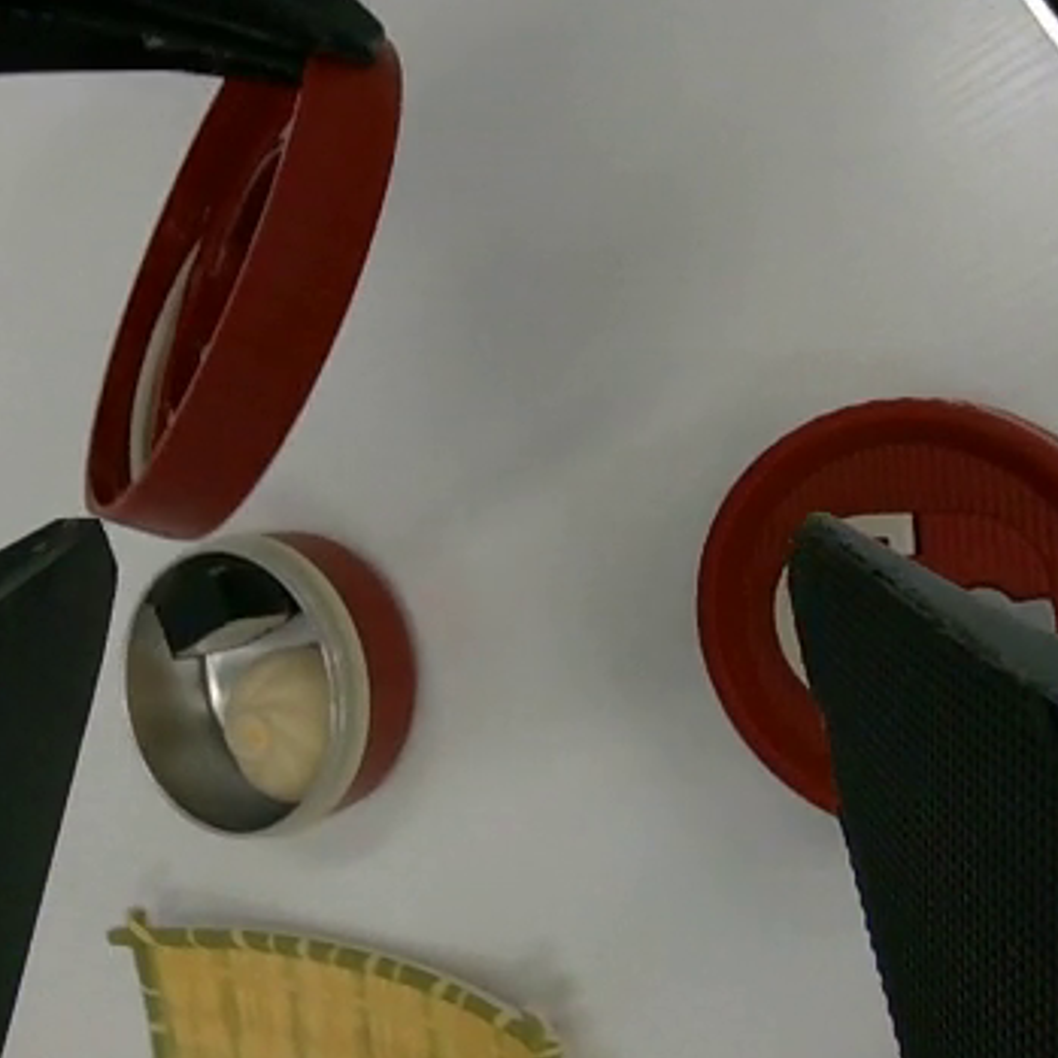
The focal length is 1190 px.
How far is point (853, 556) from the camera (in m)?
0.13
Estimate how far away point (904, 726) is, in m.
0.11
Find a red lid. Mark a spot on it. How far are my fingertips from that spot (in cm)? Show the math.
Where the fingertips would meet: at (441, 551), depth: about 14.9 cm
Red lid: at (268, 228), depth: about 19.7 cm
Ahead = object depth - fingertip depth = 19.7 - 14.9 = 4.8 cm
Right of the fingertips: about -2.8 cm
Down from the fingertips: about -4.7 cm
Total distance = sqrt(ahead^2 + right^2 + down^2) = sqrt(4.8^2 + (-2.8)^2 + (-4.7)^2) = 7.3 cm
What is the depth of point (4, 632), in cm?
11.8
